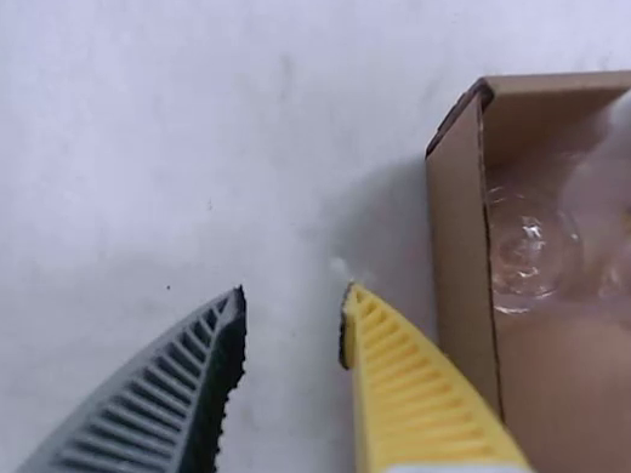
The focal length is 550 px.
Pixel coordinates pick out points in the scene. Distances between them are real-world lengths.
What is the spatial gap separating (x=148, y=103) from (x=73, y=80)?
23mm

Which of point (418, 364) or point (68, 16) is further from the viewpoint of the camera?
point (68, 16)

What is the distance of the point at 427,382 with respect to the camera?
104 millimetres

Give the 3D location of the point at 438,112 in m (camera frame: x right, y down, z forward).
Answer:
(0.036, -0.037, 0.164)

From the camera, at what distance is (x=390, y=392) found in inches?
4.01

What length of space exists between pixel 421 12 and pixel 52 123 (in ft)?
0.373

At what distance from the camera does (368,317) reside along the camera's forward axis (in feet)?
0.412

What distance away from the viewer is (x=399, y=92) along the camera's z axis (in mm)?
164

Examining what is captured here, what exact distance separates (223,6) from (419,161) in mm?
74

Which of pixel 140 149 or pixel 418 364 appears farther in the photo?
pixel 140 149

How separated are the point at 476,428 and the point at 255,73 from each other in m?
0.112

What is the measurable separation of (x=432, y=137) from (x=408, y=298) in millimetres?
45

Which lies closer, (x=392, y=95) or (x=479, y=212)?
(x=479, y=212)

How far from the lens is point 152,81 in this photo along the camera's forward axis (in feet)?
0.512

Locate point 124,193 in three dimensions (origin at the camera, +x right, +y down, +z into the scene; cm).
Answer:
(-5.4, -1.2, 15.2)

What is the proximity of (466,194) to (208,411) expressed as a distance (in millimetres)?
71

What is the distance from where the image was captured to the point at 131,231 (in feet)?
0.494

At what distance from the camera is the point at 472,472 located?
0.270 ft

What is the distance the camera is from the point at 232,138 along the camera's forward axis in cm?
15.7

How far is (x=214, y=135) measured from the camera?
0.513 ft

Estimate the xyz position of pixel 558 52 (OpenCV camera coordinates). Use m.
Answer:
(0.073, -0.056, 0.171)
